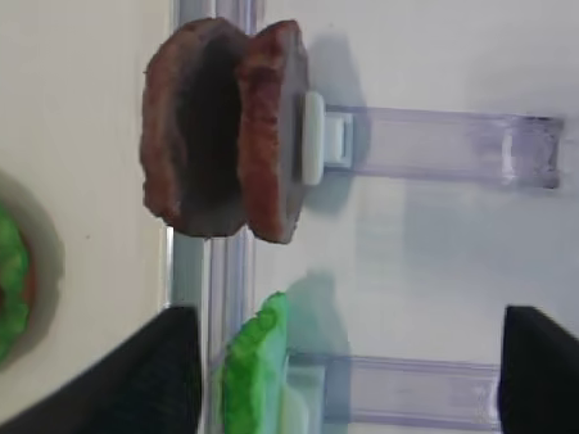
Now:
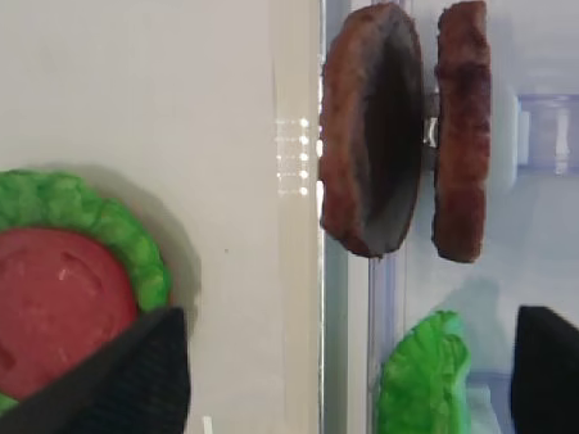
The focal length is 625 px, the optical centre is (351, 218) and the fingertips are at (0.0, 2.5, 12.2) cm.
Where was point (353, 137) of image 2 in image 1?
[167, 126]
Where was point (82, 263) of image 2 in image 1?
out of view
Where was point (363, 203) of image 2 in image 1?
[179, 185]
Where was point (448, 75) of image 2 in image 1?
[245, 76]
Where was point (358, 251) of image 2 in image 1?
[181, 228]
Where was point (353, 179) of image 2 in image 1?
[167, 162]
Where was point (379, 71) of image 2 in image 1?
[196, 73]
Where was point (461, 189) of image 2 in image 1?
[254, 171]
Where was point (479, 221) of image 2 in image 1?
[274, 201]
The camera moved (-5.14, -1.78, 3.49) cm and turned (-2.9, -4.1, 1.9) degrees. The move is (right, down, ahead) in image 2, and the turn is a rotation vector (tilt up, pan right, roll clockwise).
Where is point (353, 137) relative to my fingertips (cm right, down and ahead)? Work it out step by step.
In image 1: (167, 126)
Lens distortion: small
Without the rotation = (167, 126) rotated by (2.9, 4.1, -1.9) degrees = (210, 101)
Shift in x = 210 - 353 = -143 px
Pixels from centre = 210 - 351 = -141 px
Depth = (focal length · move right - pixels from centre · move ahead) / shift = (625 · (-5.14) - (-141) · 3.49) / (-143) = (-3212.5 - (-492.09)) / (-143) = -2720.41 / (-143) = 19.0 cm
Right of the camera = (x - centre x) · depth / focal length = (353 - 351) · 19.0 / 625 = 0.1 cm
Down from the camera = (y - centre y) · depth / focal length = (137 - 218) · 19.0 / 625 = -2.5 cm
From the fingertips = (right, down, depth) - fingertips = (0.1, -2.5, 19.0) - (0.0, 2.5, 12.2) = (0.1, -5.0, 6.8) cm
Between the fingers? no
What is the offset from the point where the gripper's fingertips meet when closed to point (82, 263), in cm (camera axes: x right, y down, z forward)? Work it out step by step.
In image 1: out of view, so can't triangulate
Depth ≈ 27.1 cm
Right of the camera = (x - centre x) · depth / focal length = (82 - 351) · 27.1 / 625 = -11.7 cm
Down from the camera = (y - centre y) · depth / focal length = (263 - 218) · 27.1 / 625 = 2.0 cm
From the fingertips = (right, down, depth) - fingertips = (-11.7, 2.0, 27.1) - (0.0, 2.5, 12.2) = (-11.7, -0.5, 14.9) cm
Between the fingers? no
